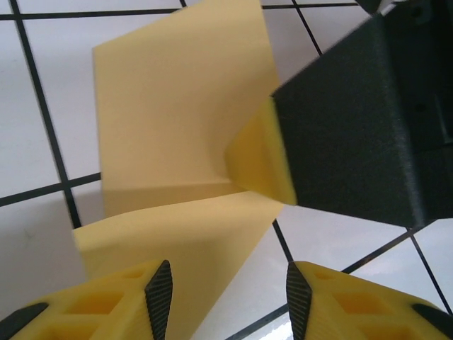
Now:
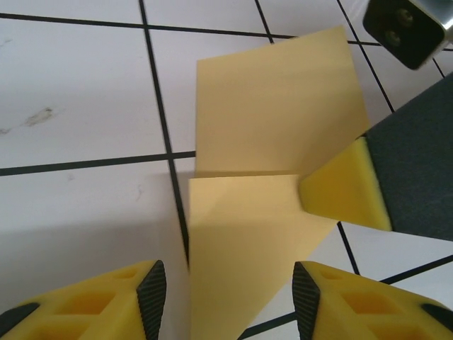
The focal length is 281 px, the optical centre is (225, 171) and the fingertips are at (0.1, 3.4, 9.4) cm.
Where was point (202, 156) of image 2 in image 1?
[109, 172]
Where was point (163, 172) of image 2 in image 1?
[58, 205]
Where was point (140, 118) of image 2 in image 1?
[21, 143]
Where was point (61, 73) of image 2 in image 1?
out of view
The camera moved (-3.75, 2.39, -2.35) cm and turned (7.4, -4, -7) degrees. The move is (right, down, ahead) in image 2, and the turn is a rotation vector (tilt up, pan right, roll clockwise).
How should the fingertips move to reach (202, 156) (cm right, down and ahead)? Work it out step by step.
Match in image 1: (109, 172)
Lens distortion: small
With the camera's turn undone = (109, 172) rotated by (-7.4, 4, 7) degrees = (129, 195)
Shift in x = 129 - 202 = -73 px
Pixels from centre = 129 - 225 = -96 px
Depth = (focal length × move right - pixels from centre × move ahead) / shift = (281 × (-3.75) - (-96) × (-2.35)) / (-73) = (-1053.75 - 225.6) / (-73) = -1279.35 / (-73) = 17.5 cm
Right of the camera = (x - centre x) × depth / focal length = (202 - 225) × 17.5 / 281 = -1.4 cm
Down from the camera = (y - centre y) × depth / focal length = (156 - 171) × 17.5 / 281 = -0.9 cm
From the fingertips = (right, down, depth) - fingertips = (-1.4, -0.9, 17.5) - (0.1, 3.4, 9.4) = (-1.5, -4.3, 8.1) cm
Would the fingertips close on that exact spot? no
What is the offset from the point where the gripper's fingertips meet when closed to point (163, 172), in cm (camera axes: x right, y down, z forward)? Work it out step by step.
Match in image 1: (58, 205)
Lens distortion: small
With the camera's turn undone = (58, 205) rotated by (-7.4, 4, 7) degrees = (76, 221)
Shift in x = 76 - 163 = -87 px
Pixels from centre = 76 - 225 = -149 px
Depth = (focal length × move right - pixels from centre × move ahead) / shift = (281 × (-3.75) - (-149) × (-2.35)) / (-87) = (-1053.75 - 350.15) / (-87) = -1403.9 / (-87) = 16.1 cm
Right of the camera = (x - centre x) × depth / focal length = (163 - 225) × 16.1 / 281 = -3.6 cm
Down from the camera = (y - centre y) × depth / focal length = (172 - 171) × 16.1 / 281 = 0.1 cm
From the fingertips = (right, down, depth) - fingertips = (-3.6, 0.1, 16.1) - (0.1, 3.4, 9.4) = (-3.7, -3.3, 6.7) cm
Would the fingertips close on that exact spot? no
